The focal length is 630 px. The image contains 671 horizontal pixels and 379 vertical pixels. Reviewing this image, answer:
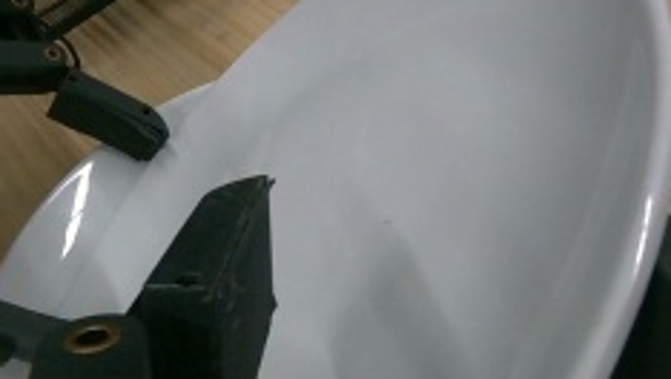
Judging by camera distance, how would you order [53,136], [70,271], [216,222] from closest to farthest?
[216,222]
[70,271]
[53,136]

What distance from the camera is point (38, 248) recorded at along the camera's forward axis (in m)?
0.228

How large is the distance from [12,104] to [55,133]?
0.037m

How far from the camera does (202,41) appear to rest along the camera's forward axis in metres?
0.312

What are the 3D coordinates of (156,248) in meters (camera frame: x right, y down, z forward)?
(-0.064, 0.021, 0.227)

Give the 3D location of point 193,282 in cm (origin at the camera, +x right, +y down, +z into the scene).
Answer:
(-1.7, 1.1, 7.5)

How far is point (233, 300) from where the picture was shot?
80 millimetres

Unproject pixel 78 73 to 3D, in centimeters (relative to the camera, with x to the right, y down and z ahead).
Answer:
(-9.1, -4.1, 22.5)

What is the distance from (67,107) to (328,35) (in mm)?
97

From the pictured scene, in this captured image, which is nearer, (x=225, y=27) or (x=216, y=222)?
(x=216, y=222)

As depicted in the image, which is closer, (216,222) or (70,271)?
(216,222)

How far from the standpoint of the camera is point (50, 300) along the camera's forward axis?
0.222 metres

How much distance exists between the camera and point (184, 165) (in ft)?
0.768

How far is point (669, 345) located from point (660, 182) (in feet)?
0.064

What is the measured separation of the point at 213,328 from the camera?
7.3 cm

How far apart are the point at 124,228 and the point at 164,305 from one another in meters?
0.173

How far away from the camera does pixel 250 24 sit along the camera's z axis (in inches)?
12.26

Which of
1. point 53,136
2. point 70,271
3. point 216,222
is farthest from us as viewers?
point 53,136

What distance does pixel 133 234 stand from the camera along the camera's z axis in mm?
234

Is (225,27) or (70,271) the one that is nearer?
(70,271)

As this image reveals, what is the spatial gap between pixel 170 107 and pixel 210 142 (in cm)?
3.4

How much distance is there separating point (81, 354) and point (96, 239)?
7.02 inches

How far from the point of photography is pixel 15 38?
224 mm
